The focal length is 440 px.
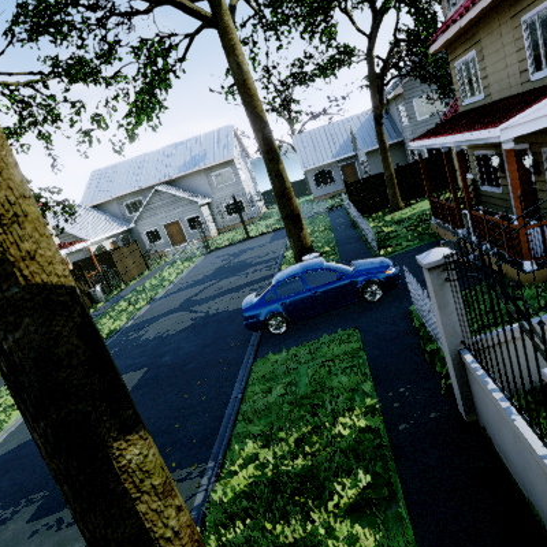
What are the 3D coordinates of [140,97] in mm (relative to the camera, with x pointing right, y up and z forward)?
(-5605, 7594, 20308)

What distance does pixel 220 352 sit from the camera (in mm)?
12566

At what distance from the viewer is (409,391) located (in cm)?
706

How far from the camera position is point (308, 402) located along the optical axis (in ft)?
26.2

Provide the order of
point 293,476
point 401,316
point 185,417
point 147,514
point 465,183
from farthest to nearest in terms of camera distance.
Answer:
point 465,183 > point 401,316 > point 185,417 > point 293,476 > point 147,514

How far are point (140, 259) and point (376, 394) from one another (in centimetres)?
3007

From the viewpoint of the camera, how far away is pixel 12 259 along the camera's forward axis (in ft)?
7.35

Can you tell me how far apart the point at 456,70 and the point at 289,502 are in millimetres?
14698

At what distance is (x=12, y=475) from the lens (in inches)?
389

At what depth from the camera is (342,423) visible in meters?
6.79

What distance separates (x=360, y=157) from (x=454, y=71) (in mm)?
23242

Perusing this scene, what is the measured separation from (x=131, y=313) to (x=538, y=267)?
59.7 feet

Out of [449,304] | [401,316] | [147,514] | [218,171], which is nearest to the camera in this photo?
[147,514]

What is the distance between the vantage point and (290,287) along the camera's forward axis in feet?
44.2

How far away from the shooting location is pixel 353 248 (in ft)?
61.6

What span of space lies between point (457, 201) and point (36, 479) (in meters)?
12.6

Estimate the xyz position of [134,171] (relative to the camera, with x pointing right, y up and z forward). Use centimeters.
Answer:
(-1321, 989, 4561)

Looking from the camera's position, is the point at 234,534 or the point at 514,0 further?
the point at 514,0

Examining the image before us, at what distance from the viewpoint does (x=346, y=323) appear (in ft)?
35.9

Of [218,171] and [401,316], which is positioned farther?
[218,171]

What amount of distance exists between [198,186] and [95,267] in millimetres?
12569

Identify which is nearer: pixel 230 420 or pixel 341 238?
pixel 230 420

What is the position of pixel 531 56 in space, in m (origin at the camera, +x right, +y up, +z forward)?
(6.08, 5.08, 9.79)
